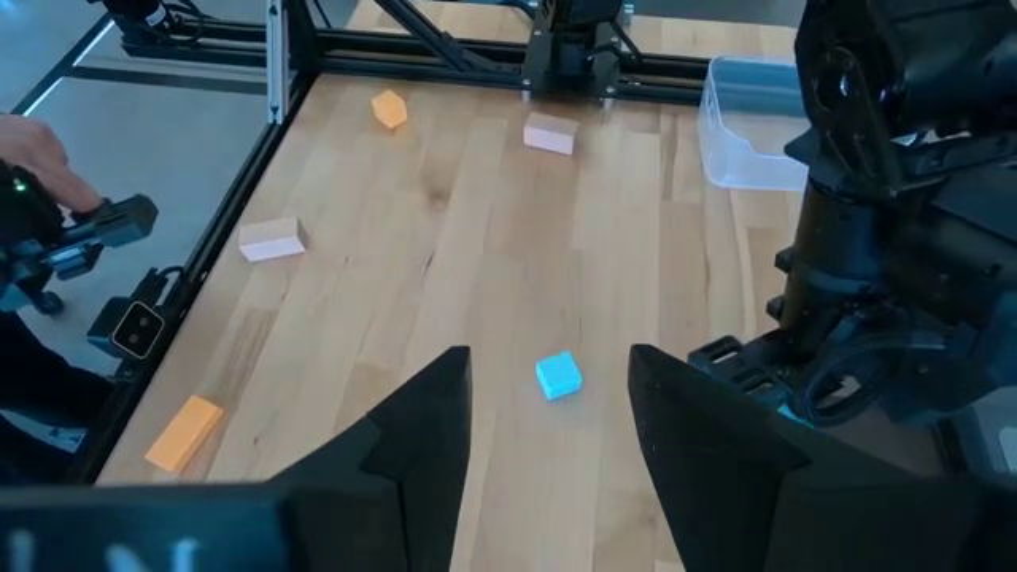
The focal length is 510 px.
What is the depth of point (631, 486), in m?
0.429
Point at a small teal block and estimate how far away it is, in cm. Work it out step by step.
Pixel: (560, 375)
Opposite edges: (539, 382), (578, 368)
Apparent span = √((578 - 539)² + (382 - 368)²) = 41 px
Real span ≈ 3.7 cm
Distance = focal length × real span / apparent span = 510 × 3.7 / 41 = 46.0 cm
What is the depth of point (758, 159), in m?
0.552
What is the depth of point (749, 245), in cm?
55.2
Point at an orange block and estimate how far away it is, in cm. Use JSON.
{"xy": [185, 434], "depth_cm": 45.0}
